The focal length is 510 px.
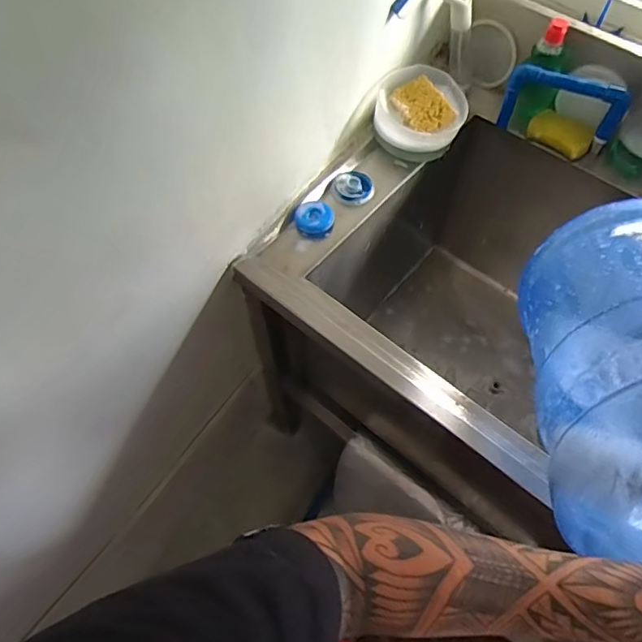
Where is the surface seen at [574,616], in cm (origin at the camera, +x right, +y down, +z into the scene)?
(16.3, 18.9, 32.6)

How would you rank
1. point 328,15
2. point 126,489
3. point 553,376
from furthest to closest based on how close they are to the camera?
point 126,489 → point 328,15 → point 553,376

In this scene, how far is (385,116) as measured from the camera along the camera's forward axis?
0.77 m

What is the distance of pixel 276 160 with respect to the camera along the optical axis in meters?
0.64

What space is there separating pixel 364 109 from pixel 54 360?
1.828 ft

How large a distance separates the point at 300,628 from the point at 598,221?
1.726 ft

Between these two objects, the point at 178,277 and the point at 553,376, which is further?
the point at 178,277

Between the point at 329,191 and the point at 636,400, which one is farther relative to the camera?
the point at 329,191

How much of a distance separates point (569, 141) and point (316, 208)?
42.5cm

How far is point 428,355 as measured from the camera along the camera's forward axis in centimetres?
103.5

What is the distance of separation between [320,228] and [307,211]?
33mm

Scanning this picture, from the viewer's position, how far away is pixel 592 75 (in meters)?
0.76

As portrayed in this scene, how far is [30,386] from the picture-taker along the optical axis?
479 millimetres

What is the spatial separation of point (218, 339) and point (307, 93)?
0.38 meters

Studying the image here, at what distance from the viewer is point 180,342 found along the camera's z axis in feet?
2.26

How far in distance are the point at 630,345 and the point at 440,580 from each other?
26.1 centimetres

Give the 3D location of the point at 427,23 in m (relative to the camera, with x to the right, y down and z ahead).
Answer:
(0.171, -0.478, 0.786)

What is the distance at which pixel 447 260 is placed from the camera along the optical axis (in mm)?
1104

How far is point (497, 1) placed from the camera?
77.2 cm

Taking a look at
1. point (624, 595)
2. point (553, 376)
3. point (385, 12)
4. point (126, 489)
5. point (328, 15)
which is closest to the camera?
point (624, 595)

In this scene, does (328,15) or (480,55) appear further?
(480,55)

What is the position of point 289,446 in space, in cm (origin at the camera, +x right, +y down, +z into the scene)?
(-7.6, 30.7, 126.1)

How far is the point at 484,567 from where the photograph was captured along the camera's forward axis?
0.34 meters
